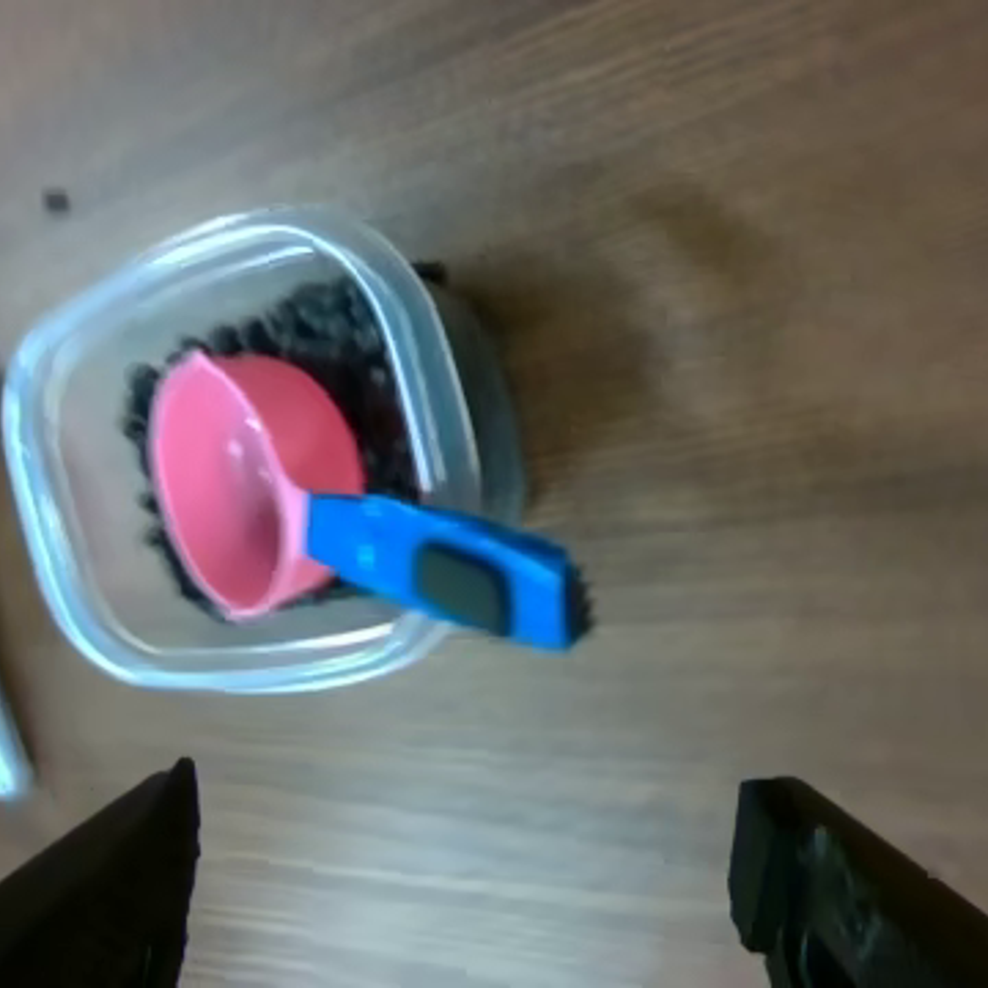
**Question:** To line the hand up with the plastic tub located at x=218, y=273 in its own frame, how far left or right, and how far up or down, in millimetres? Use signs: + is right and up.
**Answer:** [-70, 27]

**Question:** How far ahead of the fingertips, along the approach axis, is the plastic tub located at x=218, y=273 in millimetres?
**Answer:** 164

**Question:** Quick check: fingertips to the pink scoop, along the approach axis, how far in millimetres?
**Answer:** 151

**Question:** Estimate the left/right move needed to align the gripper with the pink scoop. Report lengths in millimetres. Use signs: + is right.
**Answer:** -53

